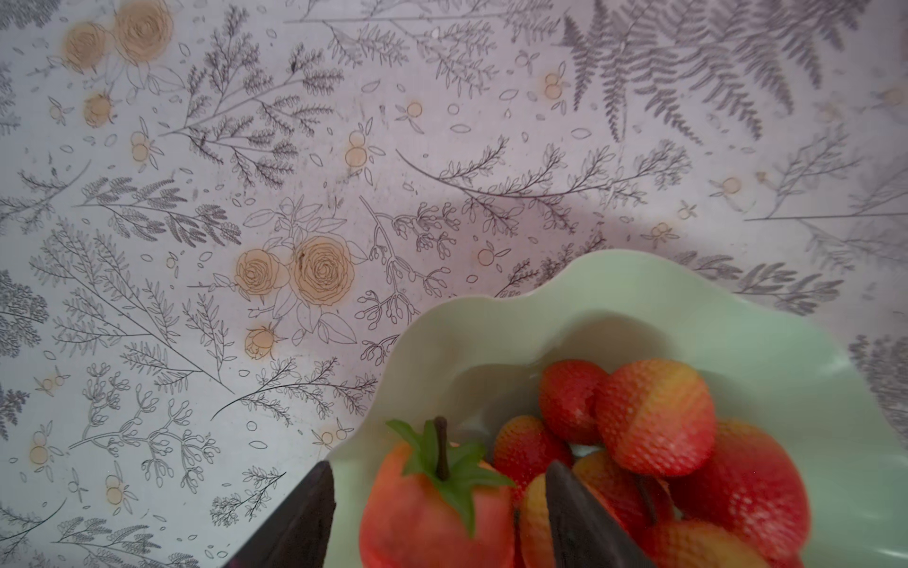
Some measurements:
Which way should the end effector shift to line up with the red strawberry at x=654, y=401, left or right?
right
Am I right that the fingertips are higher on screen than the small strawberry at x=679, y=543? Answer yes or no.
yes
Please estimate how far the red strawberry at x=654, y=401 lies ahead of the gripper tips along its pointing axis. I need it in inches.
0.6
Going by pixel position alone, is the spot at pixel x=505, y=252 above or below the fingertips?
above
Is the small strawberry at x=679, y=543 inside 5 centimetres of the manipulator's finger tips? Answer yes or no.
no
